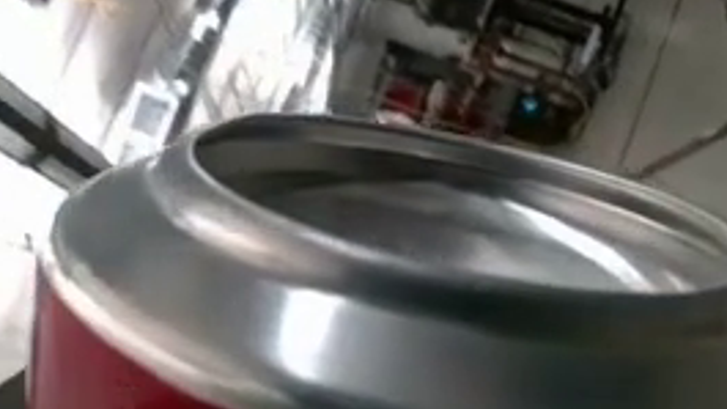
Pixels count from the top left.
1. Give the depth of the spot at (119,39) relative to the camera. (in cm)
417.1 cm.
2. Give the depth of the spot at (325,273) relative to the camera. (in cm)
6.6 cm.
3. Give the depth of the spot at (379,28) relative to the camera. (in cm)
545.5 cm.
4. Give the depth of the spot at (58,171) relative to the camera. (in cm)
277.7 cm.
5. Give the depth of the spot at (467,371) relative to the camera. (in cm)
6.3 cm.
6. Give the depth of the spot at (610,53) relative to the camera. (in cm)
542.8 cm.
